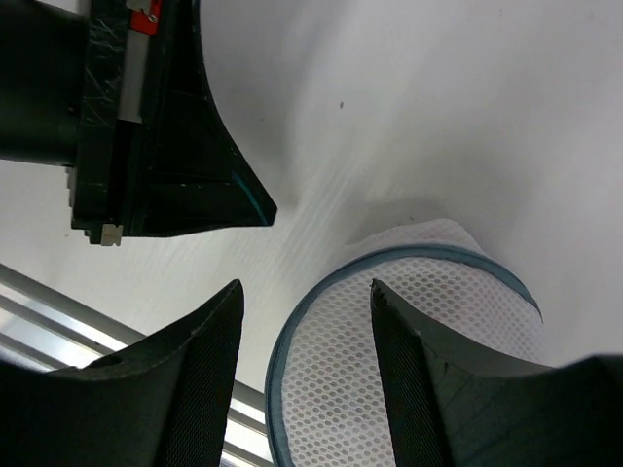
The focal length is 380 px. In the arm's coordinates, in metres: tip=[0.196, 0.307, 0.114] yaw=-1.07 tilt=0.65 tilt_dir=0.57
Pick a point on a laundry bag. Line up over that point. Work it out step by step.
Laundry bag: pixel (336, 375)
Where the gripper would land: (315, 231)
Gap right in the image ≈ 0.012 m
Gap up in the image ≈ -0.052 m
Image right, in the arm's axes = (cos(yaw), sin(yaw)) = (cos(-1.07), sin(-1.07)) = (0.480, -0.877)
Image up, in the arm's axes = (-sin(yaw), cos(yaw)) = (0.877, 0.480)
Move = gap right × image right + gap up × image up = 0.012 × (0.480, -0.877) + (-0.052) × (0.877, 0.480) = (-0.040, -0.035) m
New position = tip + move = (0.196, 0.307) + (-0.040, -0.035) = (0.156, 0.272) m
Length of the move = √((-0.040)² + (-0.035)²) = 0.053 m
Lined up to begin with (within 0.02 m)? 0.053 ≥ 0.02, so no
